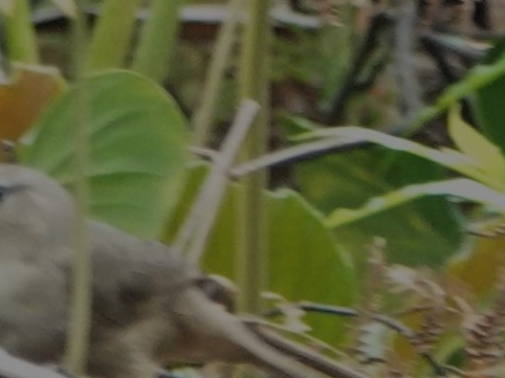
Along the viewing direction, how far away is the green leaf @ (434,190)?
25.3 inches
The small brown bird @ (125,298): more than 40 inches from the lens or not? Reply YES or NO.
NO
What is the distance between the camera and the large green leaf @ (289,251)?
26.3 inches
